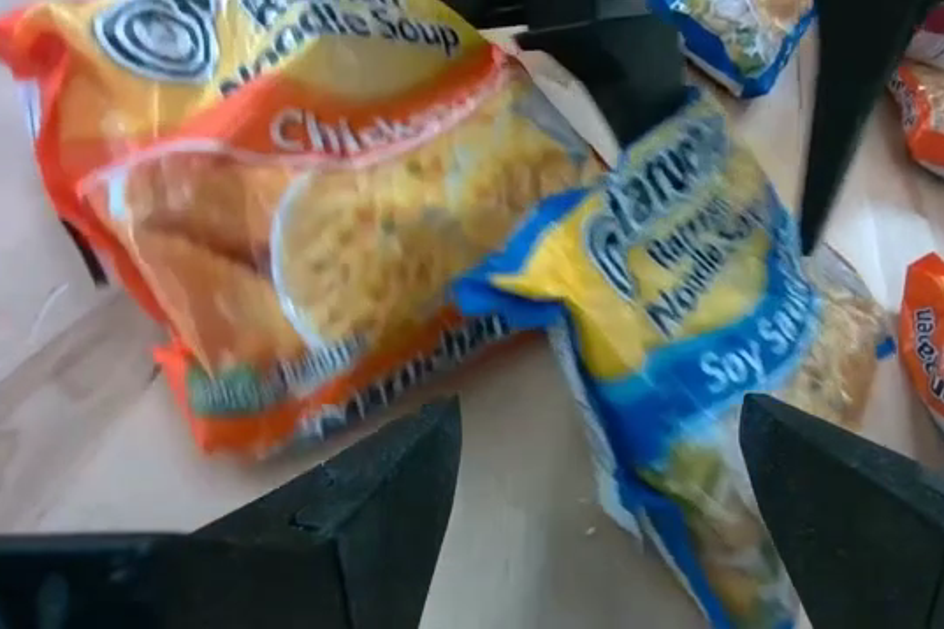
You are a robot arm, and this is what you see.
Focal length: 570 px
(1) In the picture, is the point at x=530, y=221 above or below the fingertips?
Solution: The point at x=530, y=221 appears above the fingertips in the picture.
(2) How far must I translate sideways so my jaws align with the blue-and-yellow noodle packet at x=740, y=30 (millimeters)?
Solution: Estimate: 78 mm to the right.
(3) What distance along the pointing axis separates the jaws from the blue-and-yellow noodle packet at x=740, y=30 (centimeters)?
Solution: Still 19.9 cm.
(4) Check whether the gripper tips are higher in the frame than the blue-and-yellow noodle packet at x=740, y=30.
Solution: No.
